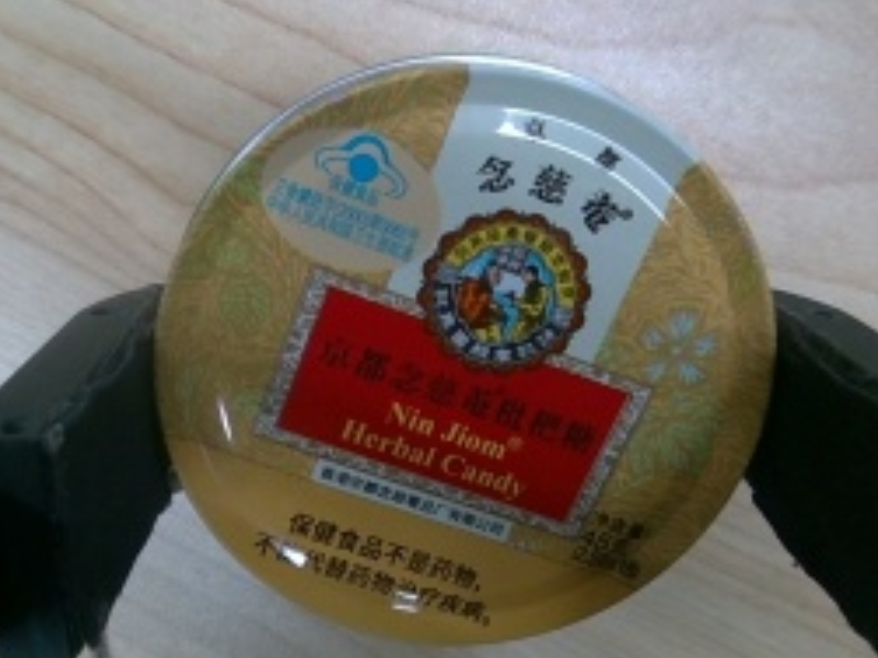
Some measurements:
**Would the gripper need to open wider for the red label at x=501, y=435 than for the round candy tin at x=466, y=334? Format: JSON**
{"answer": "no"}

**Is a small cleared corner of the counter enough for the round candy tin at x=466, y=334 if it's enough for the red label at x=501, y=435? Format: JSON**
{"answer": "no"}

